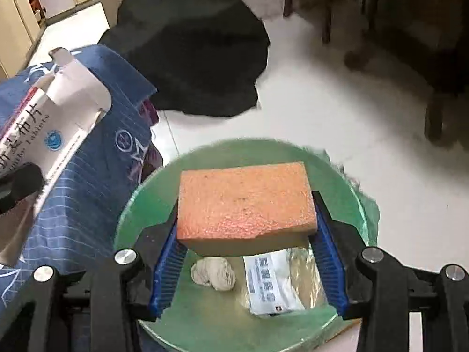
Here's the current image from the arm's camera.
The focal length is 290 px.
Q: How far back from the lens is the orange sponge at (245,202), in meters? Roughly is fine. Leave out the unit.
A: 0.10
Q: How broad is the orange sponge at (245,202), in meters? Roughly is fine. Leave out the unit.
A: 0.03
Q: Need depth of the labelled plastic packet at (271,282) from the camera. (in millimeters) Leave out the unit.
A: 306
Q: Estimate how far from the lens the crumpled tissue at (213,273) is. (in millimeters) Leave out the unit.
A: 341
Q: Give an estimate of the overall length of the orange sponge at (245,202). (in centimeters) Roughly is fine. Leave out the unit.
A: 5
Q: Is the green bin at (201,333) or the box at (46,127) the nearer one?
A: box
